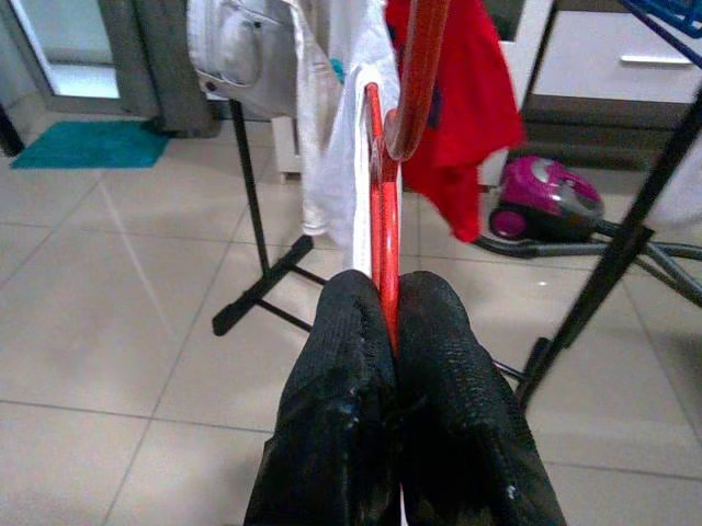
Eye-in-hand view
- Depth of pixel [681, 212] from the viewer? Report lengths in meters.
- 0.543 m
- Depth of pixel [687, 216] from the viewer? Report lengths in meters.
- 0.542 m
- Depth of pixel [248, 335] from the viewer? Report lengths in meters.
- 1.049 m
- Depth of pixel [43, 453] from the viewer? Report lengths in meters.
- 0.874 m
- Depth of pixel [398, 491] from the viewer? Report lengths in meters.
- 0.061 m
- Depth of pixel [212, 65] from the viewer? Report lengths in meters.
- 0.622 m
